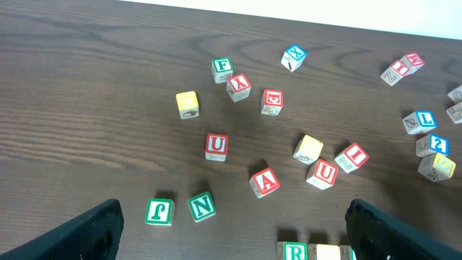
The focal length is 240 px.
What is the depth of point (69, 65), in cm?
40.4
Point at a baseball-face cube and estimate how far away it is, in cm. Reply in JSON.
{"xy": [263, 181], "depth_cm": 31.9}
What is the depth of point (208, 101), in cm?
39.9
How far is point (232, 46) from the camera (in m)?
0.456
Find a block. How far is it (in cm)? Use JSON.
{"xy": [351, 158], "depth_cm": 34.6}
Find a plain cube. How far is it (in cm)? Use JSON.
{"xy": [307, 152], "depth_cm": 34.5}
